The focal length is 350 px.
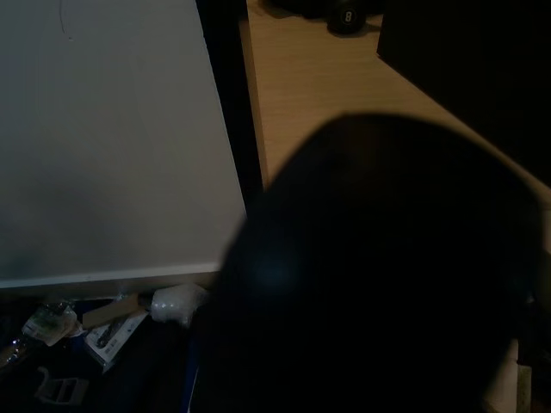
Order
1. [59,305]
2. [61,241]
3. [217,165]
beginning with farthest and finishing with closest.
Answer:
[59,305]
[61,241]
[217,165]

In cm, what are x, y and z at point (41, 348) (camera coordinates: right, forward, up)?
(-42.1, 63.8, -26.4)

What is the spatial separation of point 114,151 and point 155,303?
0.34 meters

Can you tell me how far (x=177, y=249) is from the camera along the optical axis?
1.991 feet

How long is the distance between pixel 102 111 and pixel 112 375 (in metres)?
0.48

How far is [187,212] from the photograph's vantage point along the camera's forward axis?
52.3 cm

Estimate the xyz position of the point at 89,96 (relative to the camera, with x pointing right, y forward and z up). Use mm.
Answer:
(-187, 357, 110)

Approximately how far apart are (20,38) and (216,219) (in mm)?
320

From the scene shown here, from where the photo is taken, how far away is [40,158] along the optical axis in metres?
0.42

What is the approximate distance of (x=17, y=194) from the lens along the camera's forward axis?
468 mm

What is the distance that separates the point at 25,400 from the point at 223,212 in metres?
0.48

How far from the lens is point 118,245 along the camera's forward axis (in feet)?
1.91

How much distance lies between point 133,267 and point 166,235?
132 mm

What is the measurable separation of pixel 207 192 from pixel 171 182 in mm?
51

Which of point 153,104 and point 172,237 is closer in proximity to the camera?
point 153,104

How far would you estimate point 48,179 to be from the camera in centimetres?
44.9

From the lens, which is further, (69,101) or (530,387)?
(530,387)

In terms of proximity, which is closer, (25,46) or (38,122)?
(25,46)

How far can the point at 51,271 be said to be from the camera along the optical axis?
0.64 m

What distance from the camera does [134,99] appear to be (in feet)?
1.19

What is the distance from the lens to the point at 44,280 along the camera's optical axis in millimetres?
654

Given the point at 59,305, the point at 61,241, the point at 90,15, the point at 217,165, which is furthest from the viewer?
the point at 59,305

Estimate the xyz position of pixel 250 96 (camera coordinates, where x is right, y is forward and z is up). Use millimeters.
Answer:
(-23, 376, 115)
